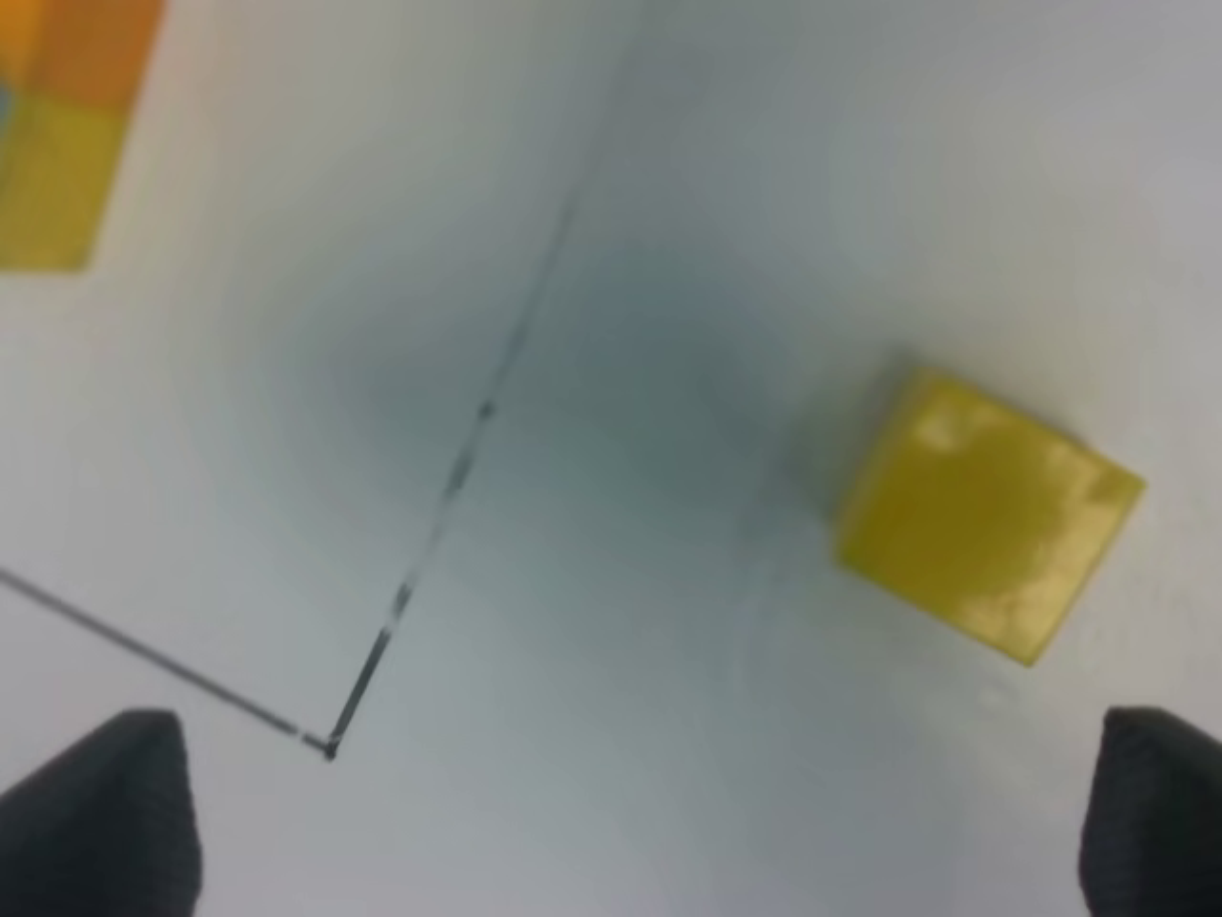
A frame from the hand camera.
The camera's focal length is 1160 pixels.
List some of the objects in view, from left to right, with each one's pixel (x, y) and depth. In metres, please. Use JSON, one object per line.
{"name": "yellow cube", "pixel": [60, 161], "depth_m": 0.270}
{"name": "multicolored puzzle cube", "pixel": [71, 71], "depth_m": 0.264}
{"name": "yellow cube", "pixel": [967, 495], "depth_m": 0.225}

